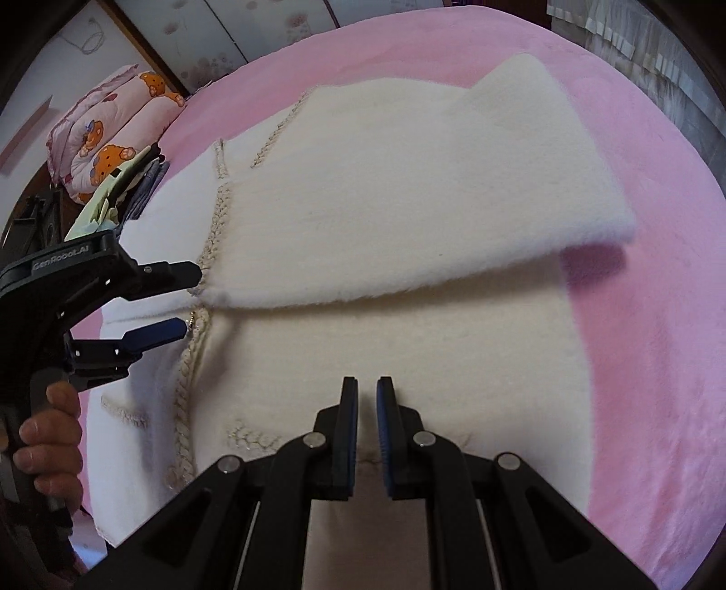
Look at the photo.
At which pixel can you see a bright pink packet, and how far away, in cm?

I don't see the bright pink packet anywhere in the frame.

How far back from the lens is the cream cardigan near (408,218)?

16 centimetres

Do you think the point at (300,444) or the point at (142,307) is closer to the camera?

the point at (300,444)

